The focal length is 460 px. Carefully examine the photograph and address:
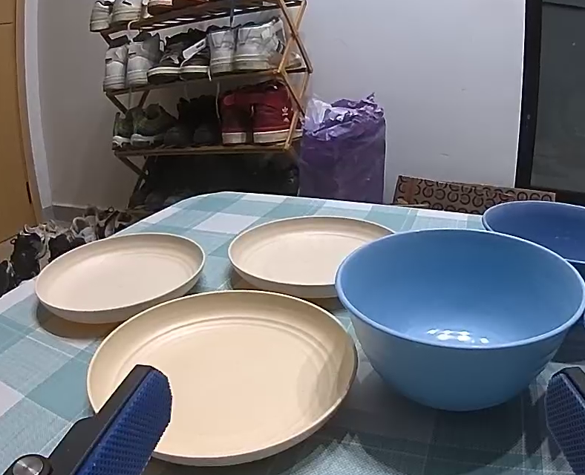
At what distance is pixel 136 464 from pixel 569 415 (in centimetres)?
9.8

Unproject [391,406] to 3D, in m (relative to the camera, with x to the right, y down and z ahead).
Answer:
(0.066, 0.116, 0.293)

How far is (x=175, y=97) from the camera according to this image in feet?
5.084

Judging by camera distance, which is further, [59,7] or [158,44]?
[59,7]

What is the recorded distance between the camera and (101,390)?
290mm

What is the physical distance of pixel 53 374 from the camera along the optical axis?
13.20 inches

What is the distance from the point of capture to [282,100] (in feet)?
4.089

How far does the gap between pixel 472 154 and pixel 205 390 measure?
1.200 metres

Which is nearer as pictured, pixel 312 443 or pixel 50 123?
pixel 312 443

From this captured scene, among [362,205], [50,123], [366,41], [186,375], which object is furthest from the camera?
[50,123]

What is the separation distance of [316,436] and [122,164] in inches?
72.47

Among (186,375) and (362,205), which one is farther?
(362,205)

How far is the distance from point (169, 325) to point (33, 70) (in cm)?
215.8

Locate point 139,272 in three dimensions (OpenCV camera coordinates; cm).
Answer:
(-17.6, 3.9, 50.3)

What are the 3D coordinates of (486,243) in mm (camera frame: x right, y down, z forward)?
(155, 5, 343)

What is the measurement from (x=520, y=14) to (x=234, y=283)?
115.6 cm

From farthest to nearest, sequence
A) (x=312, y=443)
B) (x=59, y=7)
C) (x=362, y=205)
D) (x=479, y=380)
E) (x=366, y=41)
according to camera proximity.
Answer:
(x=59, y=7)
(x=366, y=41)
(x=362, y=205)
(x=312, y=443)
(x=479, y=380)

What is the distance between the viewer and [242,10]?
3.899 ft

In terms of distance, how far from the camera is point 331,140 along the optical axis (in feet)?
3.533

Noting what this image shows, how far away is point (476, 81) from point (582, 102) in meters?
0.825

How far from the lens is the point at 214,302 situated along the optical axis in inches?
15.77

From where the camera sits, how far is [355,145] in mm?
1140

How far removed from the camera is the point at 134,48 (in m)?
1.282
